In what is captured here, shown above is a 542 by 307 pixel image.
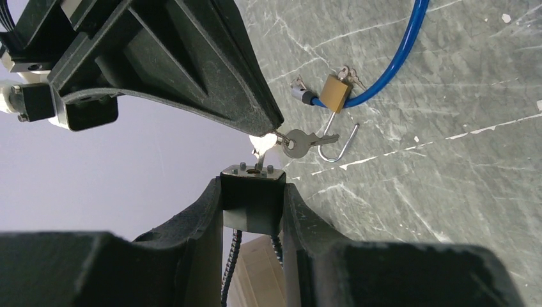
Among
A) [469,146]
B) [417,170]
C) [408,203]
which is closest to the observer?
[469,146]

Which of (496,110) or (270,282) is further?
(270,282)

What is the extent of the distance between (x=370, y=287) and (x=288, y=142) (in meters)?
0.112

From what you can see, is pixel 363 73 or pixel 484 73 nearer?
pixel 484 73

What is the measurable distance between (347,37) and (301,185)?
35.0cm

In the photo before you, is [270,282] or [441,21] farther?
[270,282]

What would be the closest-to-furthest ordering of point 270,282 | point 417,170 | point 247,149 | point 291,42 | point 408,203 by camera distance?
point 417,170 < point 408,203 < point 270,282 < point 291,42 < point 247,149

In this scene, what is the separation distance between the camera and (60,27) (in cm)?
13.8

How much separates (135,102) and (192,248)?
69.4cm

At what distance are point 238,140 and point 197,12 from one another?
0.624 m

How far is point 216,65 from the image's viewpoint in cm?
12.7

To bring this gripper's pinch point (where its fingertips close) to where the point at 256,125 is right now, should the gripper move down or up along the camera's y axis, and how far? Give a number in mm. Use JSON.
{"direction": "up", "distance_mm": 32}

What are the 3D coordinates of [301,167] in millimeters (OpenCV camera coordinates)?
(72, 28, 642)

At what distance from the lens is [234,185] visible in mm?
139

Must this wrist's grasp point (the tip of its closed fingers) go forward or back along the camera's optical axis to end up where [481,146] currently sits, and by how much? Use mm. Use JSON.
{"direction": "forward", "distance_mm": 116}

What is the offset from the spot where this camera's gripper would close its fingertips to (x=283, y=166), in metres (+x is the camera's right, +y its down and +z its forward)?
(0.041, 0.013, 0.590)

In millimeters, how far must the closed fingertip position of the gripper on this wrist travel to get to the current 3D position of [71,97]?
114

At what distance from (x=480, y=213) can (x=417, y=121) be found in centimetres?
11.8

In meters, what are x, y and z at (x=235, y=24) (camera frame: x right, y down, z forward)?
(-0.017, -0.064, 0.134)

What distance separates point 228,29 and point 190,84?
0.105 feet

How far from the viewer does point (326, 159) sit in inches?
20.91

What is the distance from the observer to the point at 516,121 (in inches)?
9.24

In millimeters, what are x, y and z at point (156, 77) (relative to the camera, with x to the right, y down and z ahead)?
(-59, -40, 142)

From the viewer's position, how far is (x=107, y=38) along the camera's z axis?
127 millimetres

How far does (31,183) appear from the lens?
0.575 m

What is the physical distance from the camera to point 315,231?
8.2cm

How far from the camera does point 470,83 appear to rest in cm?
26.3
